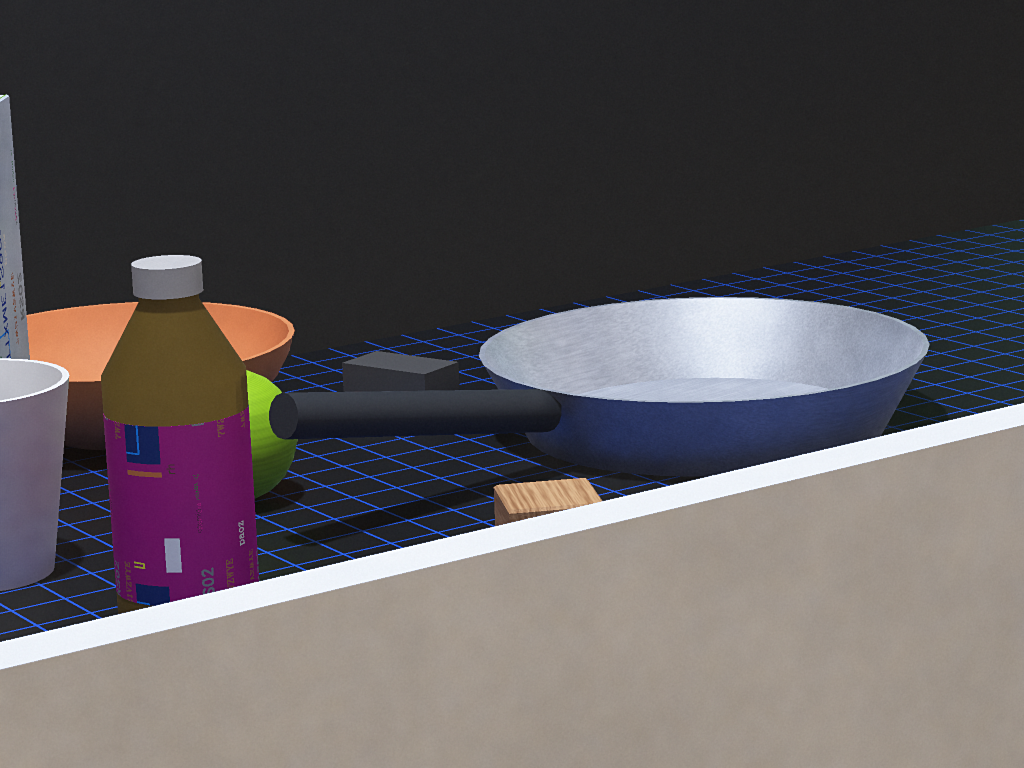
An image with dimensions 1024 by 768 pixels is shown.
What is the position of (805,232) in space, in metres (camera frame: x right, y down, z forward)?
(0.229, -0.118, 2.247)

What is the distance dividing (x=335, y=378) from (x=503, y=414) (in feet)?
0.901

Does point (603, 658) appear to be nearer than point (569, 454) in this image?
Yes

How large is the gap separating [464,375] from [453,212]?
393mm

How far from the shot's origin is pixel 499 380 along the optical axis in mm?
1497

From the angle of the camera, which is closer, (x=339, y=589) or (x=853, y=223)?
(x=339, y=589)

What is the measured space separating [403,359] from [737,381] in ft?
0.625

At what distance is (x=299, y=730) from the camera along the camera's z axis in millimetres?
804

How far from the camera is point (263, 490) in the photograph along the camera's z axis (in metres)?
1.427

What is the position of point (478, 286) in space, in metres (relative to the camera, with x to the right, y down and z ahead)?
(-0.024, -0.071, 2.081)

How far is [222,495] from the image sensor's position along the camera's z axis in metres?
1.234

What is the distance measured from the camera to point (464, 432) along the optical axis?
4.663 ft

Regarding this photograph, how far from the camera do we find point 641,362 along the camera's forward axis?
5.375ft

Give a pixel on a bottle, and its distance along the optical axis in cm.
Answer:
(177,445), 122.1 cm

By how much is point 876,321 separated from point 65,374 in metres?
0.487

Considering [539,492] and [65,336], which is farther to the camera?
[65,336]

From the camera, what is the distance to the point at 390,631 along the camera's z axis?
81.5 cm

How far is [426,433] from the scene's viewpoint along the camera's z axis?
140.4 centimetres
